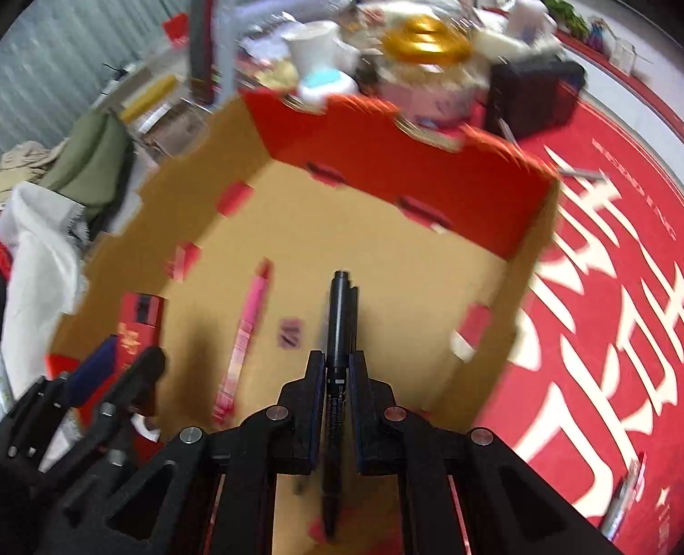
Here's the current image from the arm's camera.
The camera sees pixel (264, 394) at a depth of 17.2 centimetres.
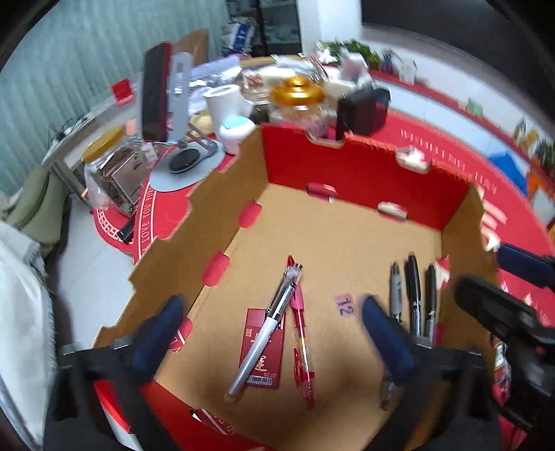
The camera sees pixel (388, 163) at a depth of 18.2 centimetres.
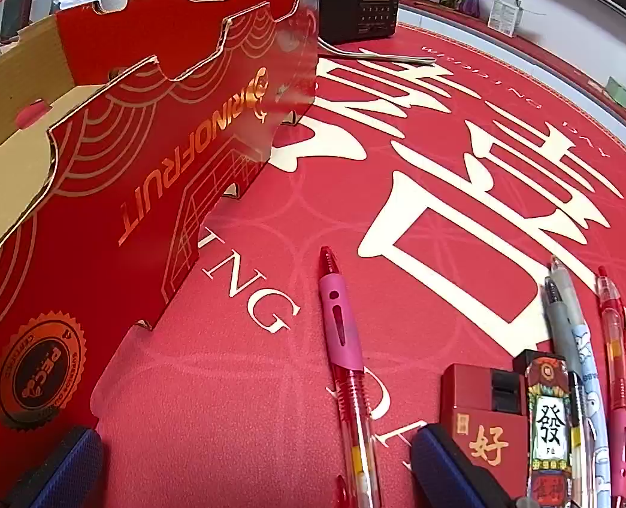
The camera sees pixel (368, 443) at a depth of 10.2 centimetres.
